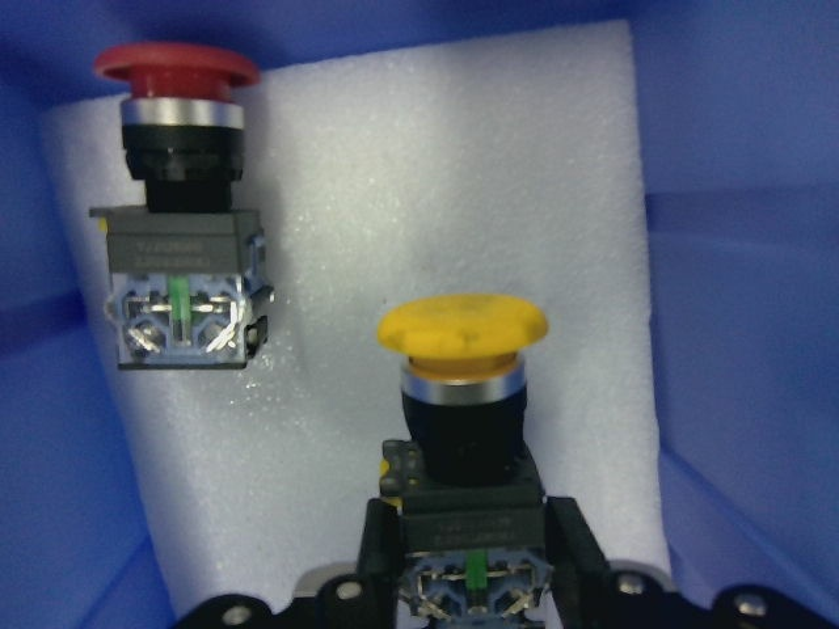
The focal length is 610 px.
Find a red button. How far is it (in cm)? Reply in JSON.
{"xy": [159, 68], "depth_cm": 14.4}
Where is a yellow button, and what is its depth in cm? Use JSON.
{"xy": [443, 326], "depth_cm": 14.2}
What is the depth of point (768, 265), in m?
0.131
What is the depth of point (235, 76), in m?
0.155
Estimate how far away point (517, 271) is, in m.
0.192
